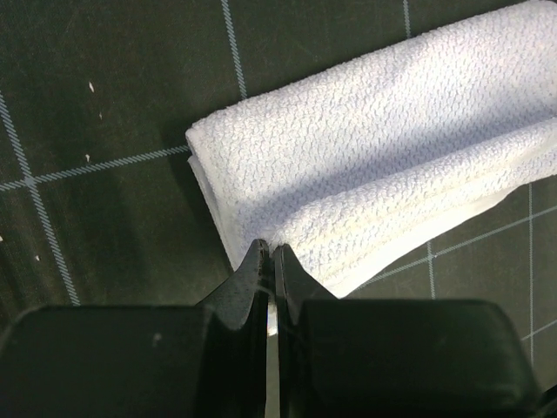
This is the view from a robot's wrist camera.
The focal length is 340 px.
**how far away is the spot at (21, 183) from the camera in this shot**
14.8 centimeters

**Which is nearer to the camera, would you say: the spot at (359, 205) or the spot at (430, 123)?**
the spot at (359, 205)

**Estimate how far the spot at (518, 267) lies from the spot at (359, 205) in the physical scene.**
20.1 centimeters

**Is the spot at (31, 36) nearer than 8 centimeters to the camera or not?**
no

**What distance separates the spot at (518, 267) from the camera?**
27.6 centimeters

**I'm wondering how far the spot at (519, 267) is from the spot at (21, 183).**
34.0 centimeters

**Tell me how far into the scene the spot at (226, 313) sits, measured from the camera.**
7.6 centimeters

